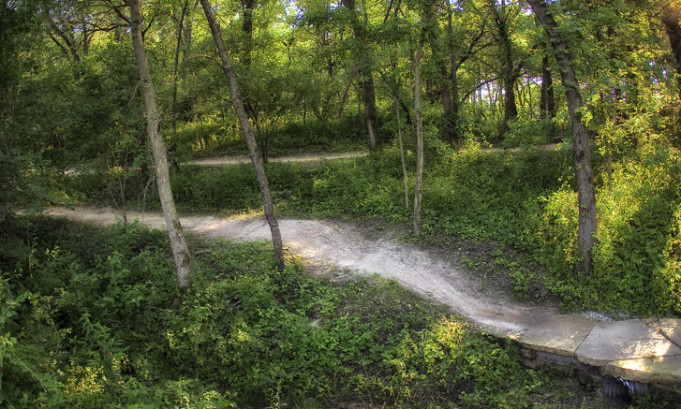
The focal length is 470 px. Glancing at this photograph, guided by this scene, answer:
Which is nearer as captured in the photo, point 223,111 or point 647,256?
point 647,256

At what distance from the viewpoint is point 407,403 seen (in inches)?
296

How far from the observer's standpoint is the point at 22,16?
7.45 m

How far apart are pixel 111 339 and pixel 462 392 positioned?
19.7 feet

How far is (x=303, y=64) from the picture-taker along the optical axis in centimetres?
1717

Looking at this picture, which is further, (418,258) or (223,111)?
(223,111)

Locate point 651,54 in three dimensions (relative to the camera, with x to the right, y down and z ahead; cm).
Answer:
(691, -333, 1029)

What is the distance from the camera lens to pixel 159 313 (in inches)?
371

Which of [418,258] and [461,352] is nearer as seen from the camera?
[461,352]

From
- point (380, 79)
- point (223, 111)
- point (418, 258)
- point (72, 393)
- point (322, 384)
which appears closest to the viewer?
point (72, 393)

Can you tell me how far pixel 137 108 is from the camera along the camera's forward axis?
1149 cm

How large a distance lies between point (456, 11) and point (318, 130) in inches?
315

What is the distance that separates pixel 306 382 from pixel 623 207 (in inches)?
302

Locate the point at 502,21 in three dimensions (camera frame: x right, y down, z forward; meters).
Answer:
(5.49, -6.18, 15.78)

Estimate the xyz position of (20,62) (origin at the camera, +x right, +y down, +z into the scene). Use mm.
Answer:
(-6314, -2807, 9356)

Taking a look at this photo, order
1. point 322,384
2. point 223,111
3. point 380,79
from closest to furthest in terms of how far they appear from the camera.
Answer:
point 322,384 < point 380,79 < point 223,111

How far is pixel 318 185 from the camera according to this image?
50.1ft

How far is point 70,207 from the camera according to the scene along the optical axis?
10842 millimetres

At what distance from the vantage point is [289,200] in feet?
49.9

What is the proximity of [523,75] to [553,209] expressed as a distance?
808 centimetres

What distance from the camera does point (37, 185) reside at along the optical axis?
9245mm

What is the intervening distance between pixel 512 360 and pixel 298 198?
343 inches

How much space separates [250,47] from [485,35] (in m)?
8.71
